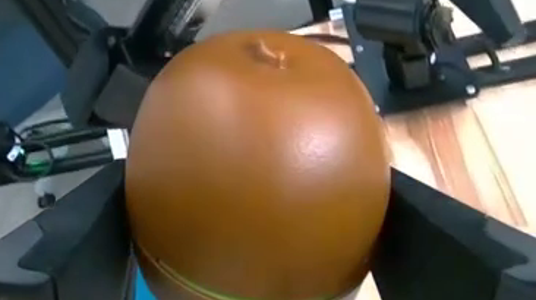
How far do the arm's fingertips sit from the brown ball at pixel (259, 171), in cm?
roughly 3.8 cm

